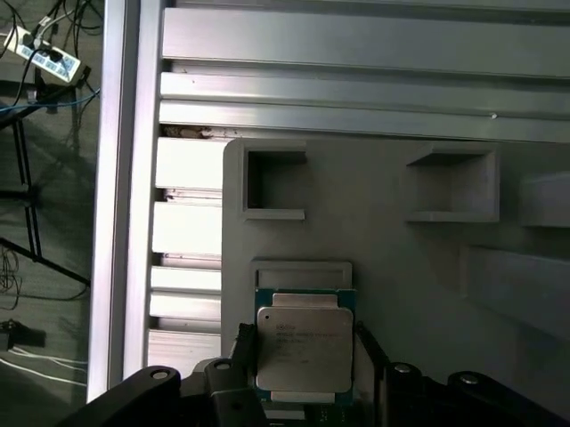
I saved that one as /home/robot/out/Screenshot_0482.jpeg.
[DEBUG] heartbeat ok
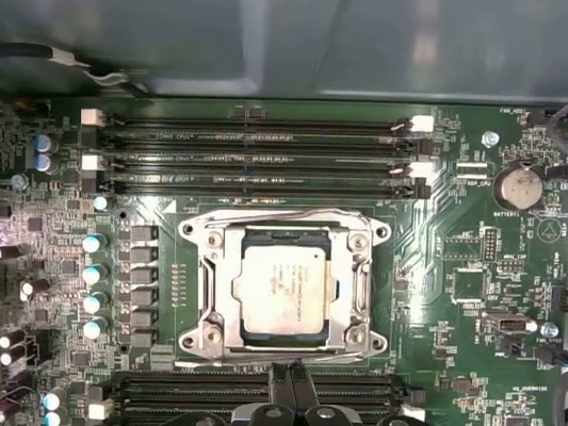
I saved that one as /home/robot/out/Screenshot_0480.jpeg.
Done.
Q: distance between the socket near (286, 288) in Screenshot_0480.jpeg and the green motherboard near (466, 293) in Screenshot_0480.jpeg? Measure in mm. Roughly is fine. 92mm
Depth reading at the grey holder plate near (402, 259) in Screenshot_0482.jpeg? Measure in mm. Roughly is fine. 207mm
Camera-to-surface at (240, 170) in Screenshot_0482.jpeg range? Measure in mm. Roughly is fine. 168mm
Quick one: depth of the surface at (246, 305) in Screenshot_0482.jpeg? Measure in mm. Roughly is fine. 207mm
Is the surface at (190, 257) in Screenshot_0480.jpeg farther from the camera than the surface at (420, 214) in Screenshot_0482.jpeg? yes
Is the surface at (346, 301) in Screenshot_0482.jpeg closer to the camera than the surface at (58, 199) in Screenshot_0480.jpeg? yes
